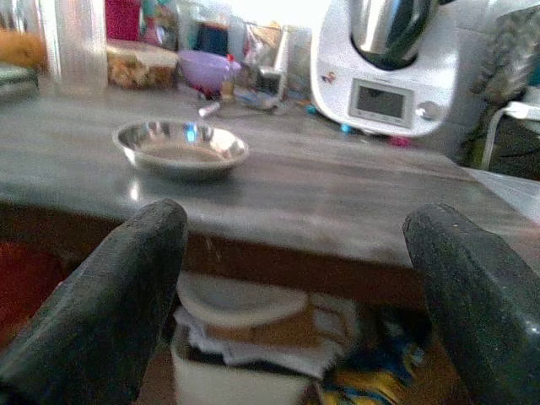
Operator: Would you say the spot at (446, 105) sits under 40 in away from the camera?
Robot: yes
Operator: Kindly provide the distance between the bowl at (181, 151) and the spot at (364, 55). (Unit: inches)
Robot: Estimated: 17.8 in.
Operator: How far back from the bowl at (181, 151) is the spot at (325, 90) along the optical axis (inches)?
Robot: Roughly 9.6 in.
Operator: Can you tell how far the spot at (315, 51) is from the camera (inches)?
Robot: About 25.5 in from the camera.
